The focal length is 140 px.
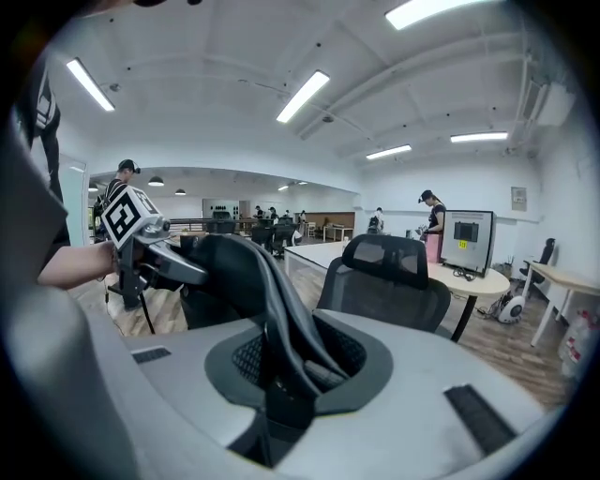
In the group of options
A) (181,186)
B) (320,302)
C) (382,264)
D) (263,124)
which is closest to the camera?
(382,264)

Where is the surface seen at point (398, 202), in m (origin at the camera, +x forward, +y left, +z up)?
(4.013, -3.221, 1.005)

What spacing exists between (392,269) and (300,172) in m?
3.88

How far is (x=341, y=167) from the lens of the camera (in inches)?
182.88

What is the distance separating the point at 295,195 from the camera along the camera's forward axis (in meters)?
6.08

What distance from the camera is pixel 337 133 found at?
132.64 inches

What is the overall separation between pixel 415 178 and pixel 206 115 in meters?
5.89

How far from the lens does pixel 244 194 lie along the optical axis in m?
5.78

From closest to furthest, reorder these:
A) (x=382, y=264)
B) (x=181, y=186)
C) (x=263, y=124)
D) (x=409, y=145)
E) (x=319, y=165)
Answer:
(x=382, y=264), (x=409, y=145), (x=263, y=124), (x=319, y=165), (x=181, y=186)

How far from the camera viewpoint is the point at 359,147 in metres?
3.87

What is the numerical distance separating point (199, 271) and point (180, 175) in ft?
24.21

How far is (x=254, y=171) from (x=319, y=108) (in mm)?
2011

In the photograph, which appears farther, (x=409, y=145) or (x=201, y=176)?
(x=201, y=176)

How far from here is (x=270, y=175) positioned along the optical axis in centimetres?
345.8

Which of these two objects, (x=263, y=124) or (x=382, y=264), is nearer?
(x=382, y=264)

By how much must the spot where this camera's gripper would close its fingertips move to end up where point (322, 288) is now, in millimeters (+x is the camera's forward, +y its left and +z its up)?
(2077, -356, -835)

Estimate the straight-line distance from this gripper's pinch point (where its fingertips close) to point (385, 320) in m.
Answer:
0.53

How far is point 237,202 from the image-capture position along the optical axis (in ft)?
19.09

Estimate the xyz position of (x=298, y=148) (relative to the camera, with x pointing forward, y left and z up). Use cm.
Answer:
(372.2, 5.5, 246.8)

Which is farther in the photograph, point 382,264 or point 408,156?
point 408,156

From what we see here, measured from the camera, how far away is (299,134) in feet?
11.52

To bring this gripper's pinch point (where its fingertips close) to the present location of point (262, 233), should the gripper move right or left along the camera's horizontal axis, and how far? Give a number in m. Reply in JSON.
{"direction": "left", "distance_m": 0.699}

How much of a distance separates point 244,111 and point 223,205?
13.412 feet

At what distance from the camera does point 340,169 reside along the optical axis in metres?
4.63

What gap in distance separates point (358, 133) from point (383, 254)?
4.09m

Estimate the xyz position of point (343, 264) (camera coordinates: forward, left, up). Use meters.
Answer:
(0.663, -0.211, -0.153)

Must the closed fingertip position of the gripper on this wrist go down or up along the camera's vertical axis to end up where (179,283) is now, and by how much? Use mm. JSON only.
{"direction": "down", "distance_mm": 23}
